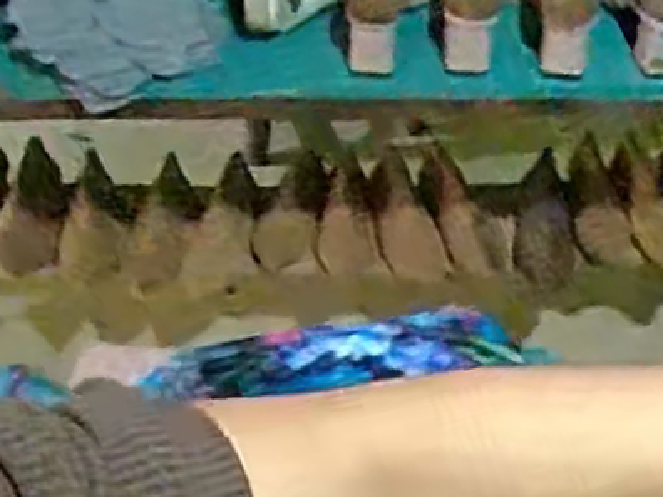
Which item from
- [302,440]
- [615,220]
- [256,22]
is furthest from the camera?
[615,220]

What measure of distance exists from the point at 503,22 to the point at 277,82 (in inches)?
9.38

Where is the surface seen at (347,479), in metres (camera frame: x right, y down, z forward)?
(0.005, 0.069, 0.369)

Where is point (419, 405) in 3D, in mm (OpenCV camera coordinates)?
(27, 49, 385)

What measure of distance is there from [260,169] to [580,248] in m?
0.601

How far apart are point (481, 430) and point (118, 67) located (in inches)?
37.61

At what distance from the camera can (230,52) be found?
127.4 centimetres

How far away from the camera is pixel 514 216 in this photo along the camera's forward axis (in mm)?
1656

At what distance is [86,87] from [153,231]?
0.403m

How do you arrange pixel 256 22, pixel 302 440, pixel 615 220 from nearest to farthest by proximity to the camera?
pixel 302 440, pixel 256 22, pixel 615 220

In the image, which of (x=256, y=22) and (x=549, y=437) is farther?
(x=256, y=22)

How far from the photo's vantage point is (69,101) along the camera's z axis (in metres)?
1.284

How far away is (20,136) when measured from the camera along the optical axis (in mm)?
1644

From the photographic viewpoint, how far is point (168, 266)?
1.644 meters

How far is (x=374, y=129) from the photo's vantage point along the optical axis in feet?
6.307

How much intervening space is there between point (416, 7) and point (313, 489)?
0.997m

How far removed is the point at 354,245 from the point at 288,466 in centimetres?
128.9

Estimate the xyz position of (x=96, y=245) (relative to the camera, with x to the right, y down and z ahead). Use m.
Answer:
(-0.304, -0.004, 1.645)

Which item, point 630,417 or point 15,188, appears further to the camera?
point 15,188

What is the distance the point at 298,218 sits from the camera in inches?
65.04

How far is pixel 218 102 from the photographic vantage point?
1284mm

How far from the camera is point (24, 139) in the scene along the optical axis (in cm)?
164.3

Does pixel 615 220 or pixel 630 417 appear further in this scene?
pixel 615 220
